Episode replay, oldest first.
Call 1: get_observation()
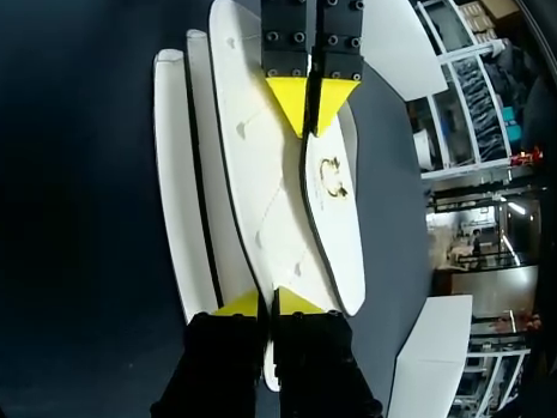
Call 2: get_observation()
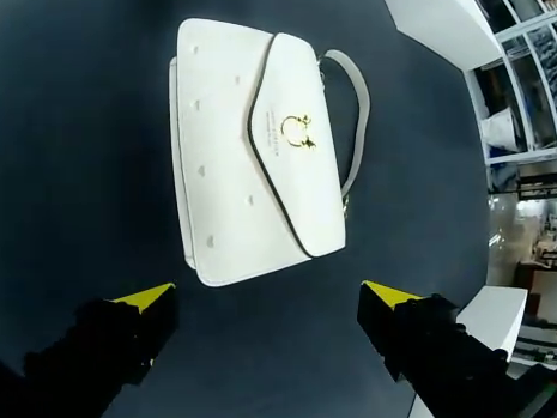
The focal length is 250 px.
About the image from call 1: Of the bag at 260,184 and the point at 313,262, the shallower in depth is the bag at 260,184.
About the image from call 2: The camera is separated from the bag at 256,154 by 7 in.
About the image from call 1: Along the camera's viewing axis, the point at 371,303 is 12 in out.
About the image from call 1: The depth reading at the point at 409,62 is 16 in.
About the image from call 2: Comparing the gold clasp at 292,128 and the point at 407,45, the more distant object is the point at 407,45.
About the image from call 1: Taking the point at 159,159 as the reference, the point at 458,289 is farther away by 124 in.
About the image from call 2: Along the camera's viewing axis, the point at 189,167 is 6 in out.
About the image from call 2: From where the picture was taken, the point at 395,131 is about 12 in away.
